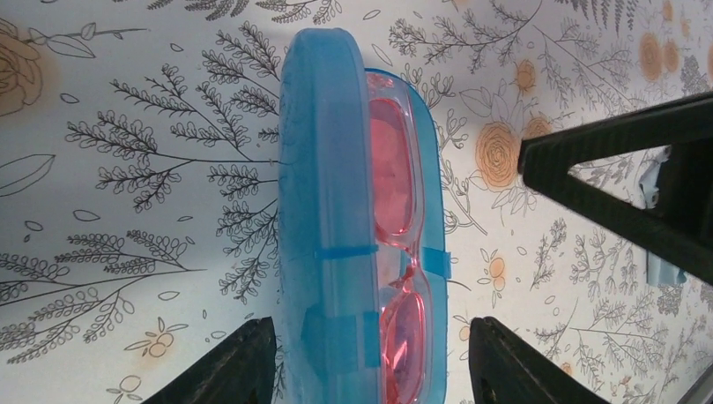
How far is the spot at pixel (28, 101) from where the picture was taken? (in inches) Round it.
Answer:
5
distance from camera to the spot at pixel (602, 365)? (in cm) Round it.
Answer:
28
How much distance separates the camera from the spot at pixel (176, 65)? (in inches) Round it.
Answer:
5
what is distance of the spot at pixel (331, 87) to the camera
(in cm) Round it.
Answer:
9
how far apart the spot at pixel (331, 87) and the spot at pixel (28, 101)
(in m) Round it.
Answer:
0.10
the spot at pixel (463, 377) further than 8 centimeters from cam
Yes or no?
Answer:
Yes
